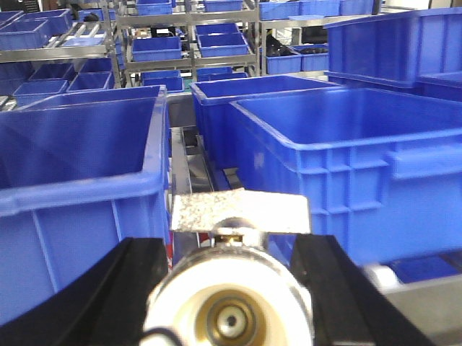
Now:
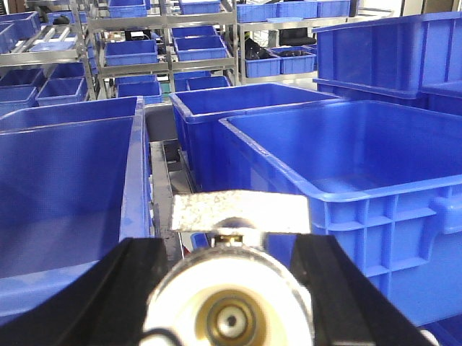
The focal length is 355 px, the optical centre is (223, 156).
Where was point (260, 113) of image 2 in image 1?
[267, 97]
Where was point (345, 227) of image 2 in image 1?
[314, 172]
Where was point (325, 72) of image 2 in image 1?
[335, 65]
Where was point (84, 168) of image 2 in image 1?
[114, 140]
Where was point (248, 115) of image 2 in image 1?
[256, 99]
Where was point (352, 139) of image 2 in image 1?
[350, 123]
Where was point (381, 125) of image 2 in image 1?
[376, 109]
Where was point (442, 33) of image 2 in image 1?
[437, 28]
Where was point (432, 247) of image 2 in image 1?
[388, 193]
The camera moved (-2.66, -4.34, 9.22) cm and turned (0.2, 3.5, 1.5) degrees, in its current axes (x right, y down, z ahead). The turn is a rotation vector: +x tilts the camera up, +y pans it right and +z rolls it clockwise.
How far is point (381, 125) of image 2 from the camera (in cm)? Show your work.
Match in image 1: (376, 109)
Lens distortion: small
With the camera's turn undone = (376, 109) rotated by (-0.2, -3.5, -1.5) degrees = (350, 108)
Shift in x = 350 - 381 = -31 px
Pixels from centre = 350 - 223 = 127 px
Depth = (focal length × move right - pixels from centre × move ahead) / shift = (355 × (-2.66) - 127 × 9.22) / (-31) = (-944.3 - 1170.94) / (-31) = -2115.24 / (-31) = 68.2 cm
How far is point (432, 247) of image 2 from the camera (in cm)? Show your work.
Match in image 1: (388, 193)
Lens distortion: small
With the camera's turn undone = (388, 193) rotated by (-0.2, -3.5, -1.5) degrees = (363, 189)
Shift in x = 363 - 432 = -69 px
Pixels from centre = 363 - 223 = 140 px
Depth = (focal length × move right - pixels from centre × move ahead) / shift = (355 × (-2.66) - 140 × 9.22) / (-69) = (-944.3 - 1290.8) / (-69) = -2235.1 / (-69) = 32.4 cm
